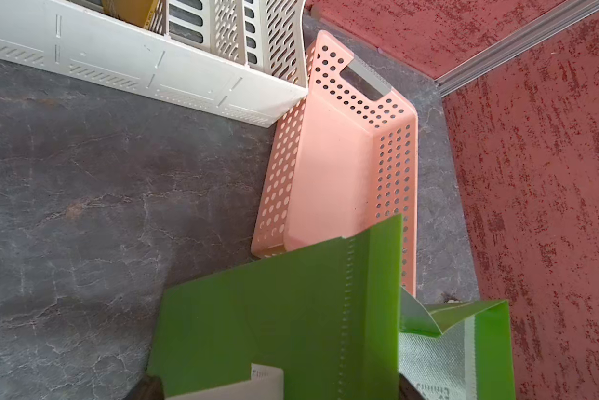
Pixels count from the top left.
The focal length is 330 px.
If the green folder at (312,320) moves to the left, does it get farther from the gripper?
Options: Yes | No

No

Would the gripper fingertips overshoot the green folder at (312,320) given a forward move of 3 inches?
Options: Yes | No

Yes

